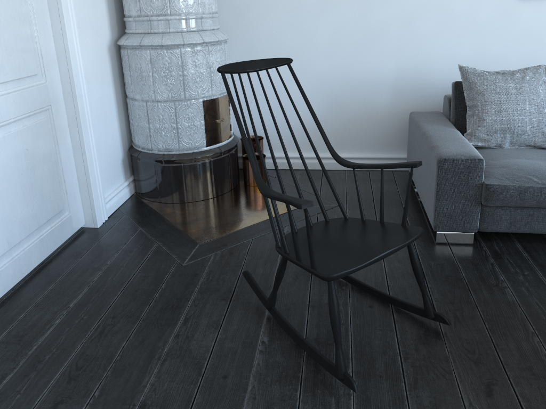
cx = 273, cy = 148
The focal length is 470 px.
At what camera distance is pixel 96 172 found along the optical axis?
2.77 m

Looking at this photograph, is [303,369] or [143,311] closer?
[303,369]

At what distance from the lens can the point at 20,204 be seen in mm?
2226

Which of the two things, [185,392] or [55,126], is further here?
[55,126]

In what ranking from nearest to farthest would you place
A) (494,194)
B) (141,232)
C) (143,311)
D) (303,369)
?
(303,369)
(143,311)
(494,194)
(141,232)

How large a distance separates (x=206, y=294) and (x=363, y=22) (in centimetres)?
214

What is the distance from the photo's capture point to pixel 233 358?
172cm

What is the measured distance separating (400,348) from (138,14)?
2305mm

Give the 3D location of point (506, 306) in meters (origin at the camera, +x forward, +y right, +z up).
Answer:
(1.94, 0.97, -0.65)

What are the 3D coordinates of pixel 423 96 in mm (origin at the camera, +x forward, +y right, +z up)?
(3361, 1078, 372)

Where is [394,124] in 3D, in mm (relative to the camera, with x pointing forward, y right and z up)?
(3447, 895, 178)

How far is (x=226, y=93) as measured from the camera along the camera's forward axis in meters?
3.15

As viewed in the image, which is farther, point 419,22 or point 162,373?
point 419,22

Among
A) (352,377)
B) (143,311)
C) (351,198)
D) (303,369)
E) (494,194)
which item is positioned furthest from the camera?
(351,198)

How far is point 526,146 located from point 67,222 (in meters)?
2.63

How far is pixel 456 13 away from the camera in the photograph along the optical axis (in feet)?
10.4

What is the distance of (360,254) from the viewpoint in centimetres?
163

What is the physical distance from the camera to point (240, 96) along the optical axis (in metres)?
3.54

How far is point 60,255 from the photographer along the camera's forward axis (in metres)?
2.49

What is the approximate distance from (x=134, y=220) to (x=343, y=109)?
1657 mm

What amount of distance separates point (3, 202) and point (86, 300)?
58 cm

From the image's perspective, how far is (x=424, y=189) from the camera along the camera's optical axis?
2675mm

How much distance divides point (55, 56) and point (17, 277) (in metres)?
1.13
